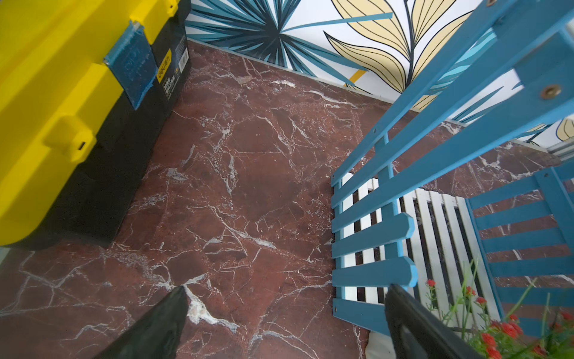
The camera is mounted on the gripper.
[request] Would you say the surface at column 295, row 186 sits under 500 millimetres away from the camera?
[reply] yes
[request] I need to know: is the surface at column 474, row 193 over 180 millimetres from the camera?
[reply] yes
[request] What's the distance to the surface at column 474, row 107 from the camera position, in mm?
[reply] about 535 millimetres
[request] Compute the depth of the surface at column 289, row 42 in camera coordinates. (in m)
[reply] about 0.445 metres
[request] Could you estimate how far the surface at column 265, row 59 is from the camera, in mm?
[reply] about 480 millimetres
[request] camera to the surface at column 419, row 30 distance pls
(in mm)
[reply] about 401 millimetres
